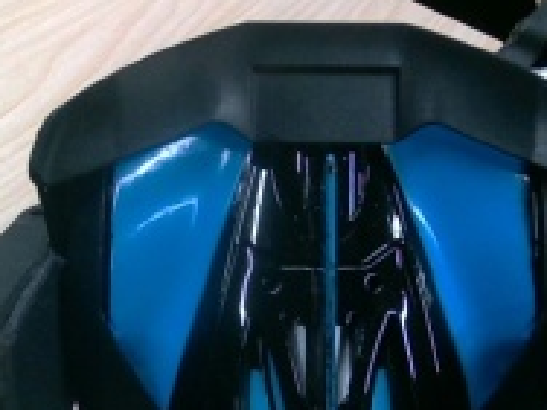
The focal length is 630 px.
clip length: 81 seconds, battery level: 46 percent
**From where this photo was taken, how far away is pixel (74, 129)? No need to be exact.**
The camera is 3 inches from pixel (74, 129).

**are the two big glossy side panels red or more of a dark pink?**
neither, they're blue

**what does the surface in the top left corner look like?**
pale wood grain

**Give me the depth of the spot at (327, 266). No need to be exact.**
I'd estimate 3 inches.

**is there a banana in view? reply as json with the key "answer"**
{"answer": "no"}

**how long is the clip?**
the clip is 81 seconds long.

